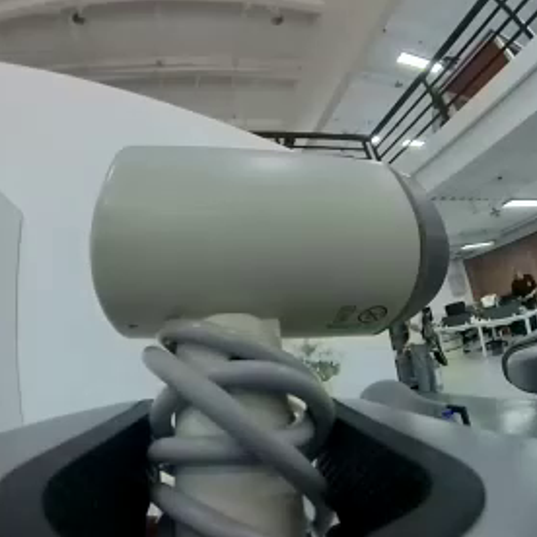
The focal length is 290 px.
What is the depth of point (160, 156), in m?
0.105
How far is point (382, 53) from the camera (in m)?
3.919
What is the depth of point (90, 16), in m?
3.375
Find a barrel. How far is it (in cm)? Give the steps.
Pixel: (269, 240)
Opposite edges: (269, 150), (269, 318)
Size in the image = 318 − 150 = 168 px
Actual size ≈ 6.2 cm
Distance from the camera = focal length × actual size ÷ size in the image = 290 × 6.2 ÷ 168 = 10.7 cm
